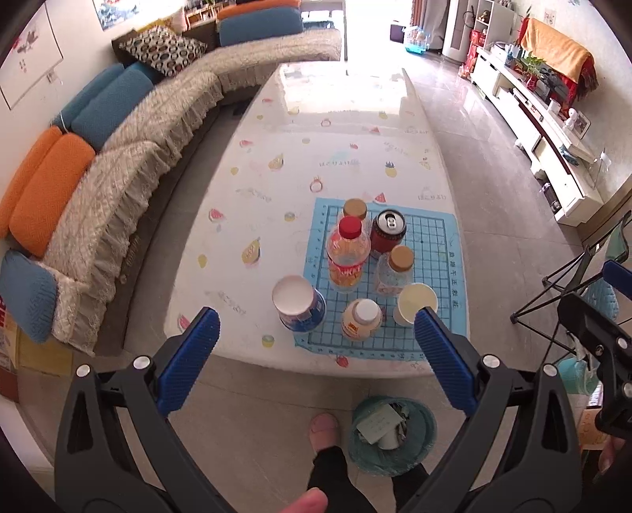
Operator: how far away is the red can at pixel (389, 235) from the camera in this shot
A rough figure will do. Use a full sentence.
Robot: The camera's distance to the red can at pixel (389, 235) comes out to 16 inches.
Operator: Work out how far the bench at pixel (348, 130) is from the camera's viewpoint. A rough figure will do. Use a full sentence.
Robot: The depth at the bench at pixel (348, 130) is 28 inches.
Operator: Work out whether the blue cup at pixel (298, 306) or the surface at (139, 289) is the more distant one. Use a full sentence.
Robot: Seen from the camera, of the blue cup at pixel (298, 306) and the surface at (139, 289) the further one is the surface at (139, 289).
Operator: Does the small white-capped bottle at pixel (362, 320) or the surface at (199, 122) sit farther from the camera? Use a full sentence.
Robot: Seen from the camera, of the small white-capped bottle at pixel (362, 320) and the surface at (199, 122) the further one is the surface at (199, 122).
